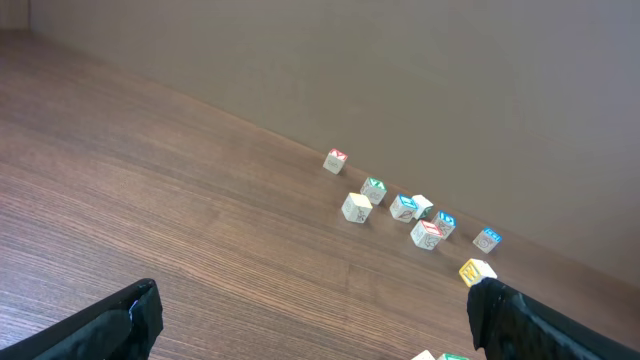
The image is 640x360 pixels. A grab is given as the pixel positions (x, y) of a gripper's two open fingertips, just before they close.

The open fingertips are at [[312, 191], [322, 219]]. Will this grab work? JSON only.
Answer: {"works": false, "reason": "misses"}

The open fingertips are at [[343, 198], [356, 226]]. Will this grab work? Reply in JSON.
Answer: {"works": true}

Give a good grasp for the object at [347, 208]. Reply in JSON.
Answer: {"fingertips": [[335, 210], [371, 215]]}

